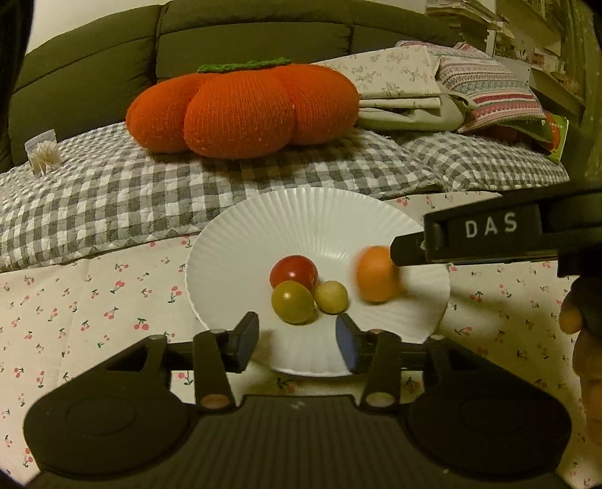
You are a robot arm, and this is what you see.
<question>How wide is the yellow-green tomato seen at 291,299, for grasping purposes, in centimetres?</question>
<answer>Around 3.3cm across.</answer>
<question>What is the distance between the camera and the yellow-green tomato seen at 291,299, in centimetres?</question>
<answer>Somewhere near 19.1cm.</answer>
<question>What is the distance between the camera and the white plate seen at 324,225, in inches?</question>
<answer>I'd say 11.1in.</answer>
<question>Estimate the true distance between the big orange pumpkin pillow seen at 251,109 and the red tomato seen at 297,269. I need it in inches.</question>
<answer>Estimated: 7.1in.</answer>
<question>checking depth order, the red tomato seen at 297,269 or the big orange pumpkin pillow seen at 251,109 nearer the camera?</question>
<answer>I'd say the red tomato.</answer>
